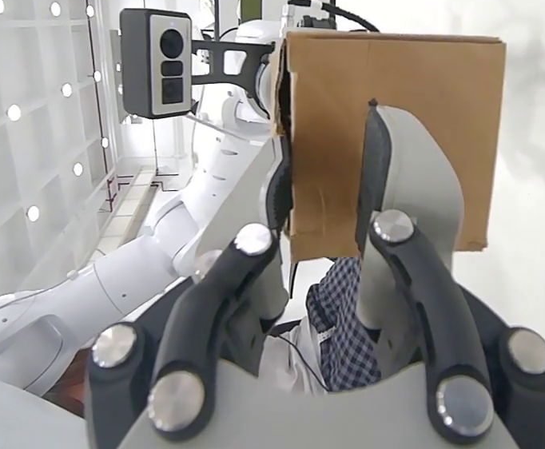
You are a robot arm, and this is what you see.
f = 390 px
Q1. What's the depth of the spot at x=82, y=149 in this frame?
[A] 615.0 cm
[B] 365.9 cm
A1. [A]

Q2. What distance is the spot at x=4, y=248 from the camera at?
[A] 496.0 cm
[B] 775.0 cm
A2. [A]

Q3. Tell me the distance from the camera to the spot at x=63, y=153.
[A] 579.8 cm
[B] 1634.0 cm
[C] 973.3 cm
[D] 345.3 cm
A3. [A]

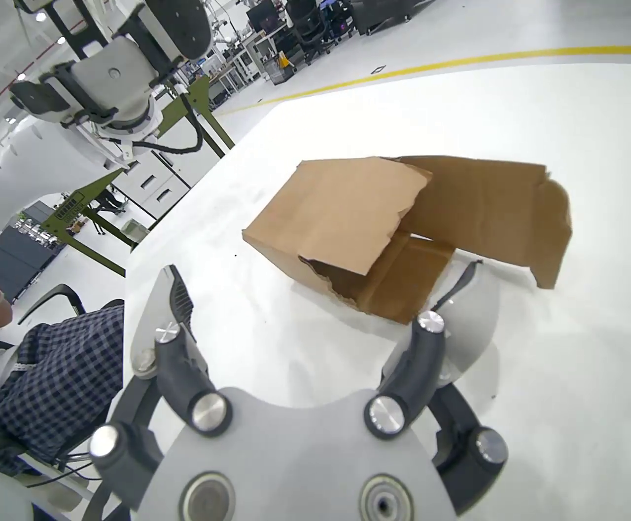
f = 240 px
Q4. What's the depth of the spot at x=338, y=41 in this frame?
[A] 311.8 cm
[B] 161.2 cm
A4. [A]

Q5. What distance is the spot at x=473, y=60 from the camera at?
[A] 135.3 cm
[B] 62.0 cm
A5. [A]

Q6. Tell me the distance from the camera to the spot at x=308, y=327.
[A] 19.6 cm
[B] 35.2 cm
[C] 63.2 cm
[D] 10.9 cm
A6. [A]

